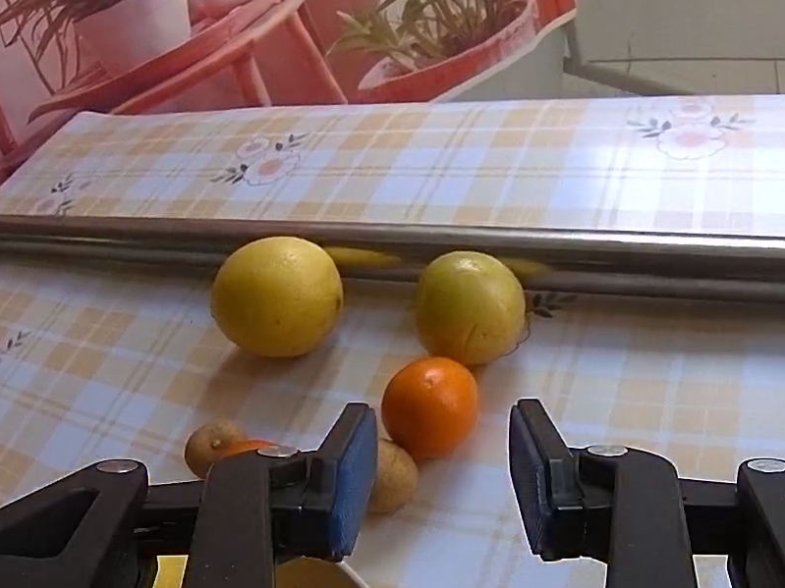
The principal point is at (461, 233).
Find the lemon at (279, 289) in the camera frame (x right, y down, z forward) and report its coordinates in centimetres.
(-6.8, 1.8, 30.7)
